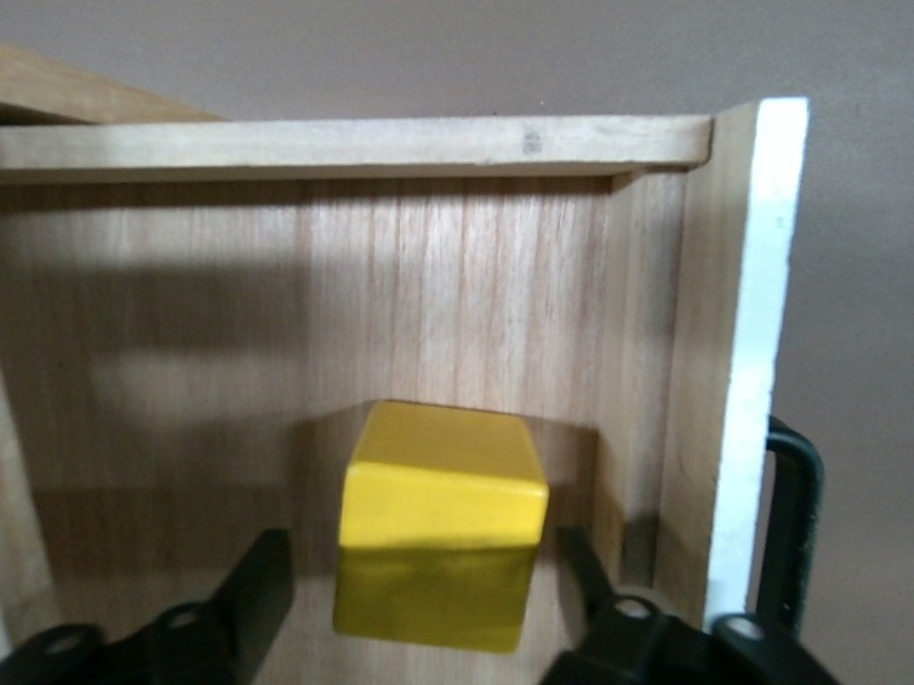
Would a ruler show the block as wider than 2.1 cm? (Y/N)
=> Y
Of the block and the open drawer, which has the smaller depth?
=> block
